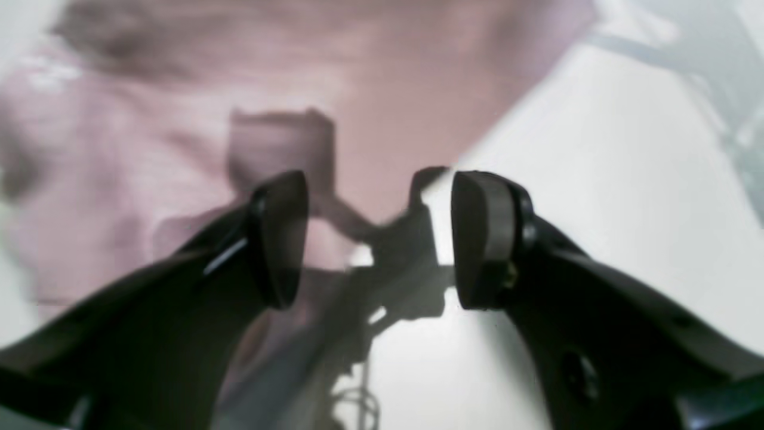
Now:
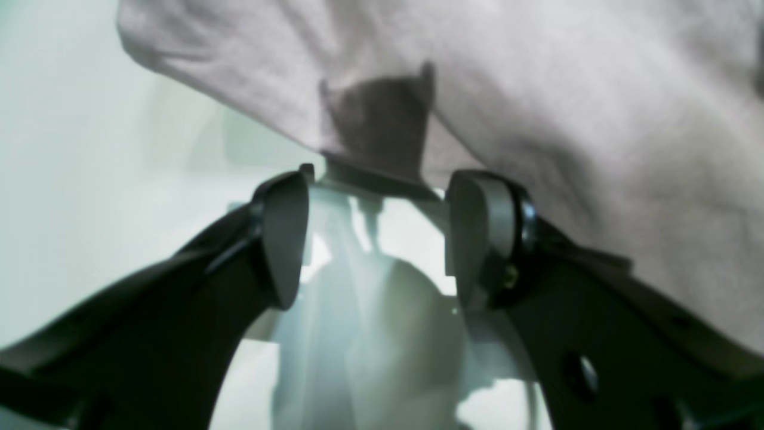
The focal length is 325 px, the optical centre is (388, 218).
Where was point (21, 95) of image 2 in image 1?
out of view
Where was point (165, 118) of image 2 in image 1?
[42, 102]
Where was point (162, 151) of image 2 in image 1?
[40, 132]
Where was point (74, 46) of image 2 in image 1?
out of view
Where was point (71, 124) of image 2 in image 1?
out of view
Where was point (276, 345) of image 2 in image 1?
hidden
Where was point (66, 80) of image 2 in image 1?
out of view
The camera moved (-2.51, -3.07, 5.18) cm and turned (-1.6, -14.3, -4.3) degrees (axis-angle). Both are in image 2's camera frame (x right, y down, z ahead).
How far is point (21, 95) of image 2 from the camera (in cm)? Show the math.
Same point in image 1: out of view, so can't triangulate
Estimated depth ~ 15.6 cm
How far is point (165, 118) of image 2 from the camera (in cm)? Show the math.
Same point in image 1: (42, 102)
Lens distortion: too large to triangulate
Estimated depth ~ 15.1 cm
